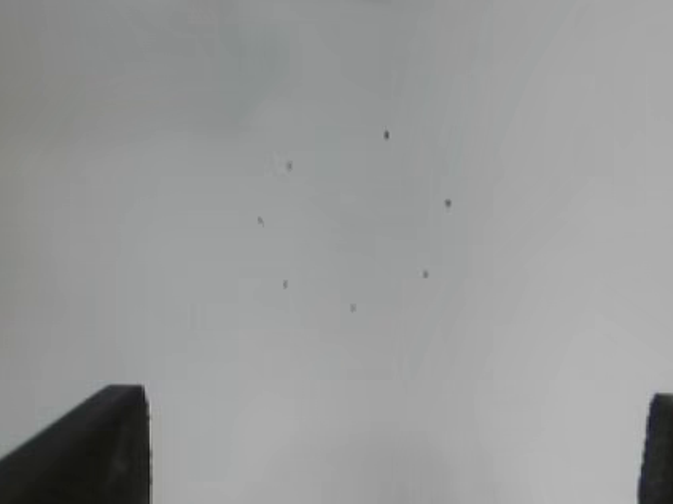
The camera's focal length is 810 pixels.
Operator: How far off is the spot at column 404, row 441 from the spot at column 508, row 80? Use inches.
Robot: 7.0 inches
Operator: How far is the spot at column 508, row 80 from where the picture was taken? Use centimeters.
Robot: 37.4 centimeters
